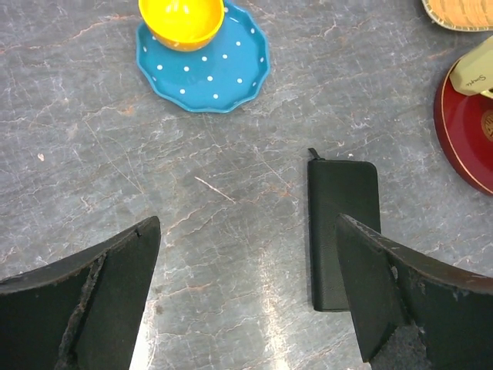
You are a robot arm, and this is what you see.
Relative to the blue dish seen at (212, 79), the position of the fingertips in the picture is lower.
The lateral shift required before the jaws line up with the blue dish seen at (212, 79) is 2.2 inches left.
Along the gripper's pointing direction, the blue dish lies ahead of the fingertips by 13.2 inches.
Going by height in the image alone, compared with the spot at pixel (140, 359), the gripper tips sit higher.
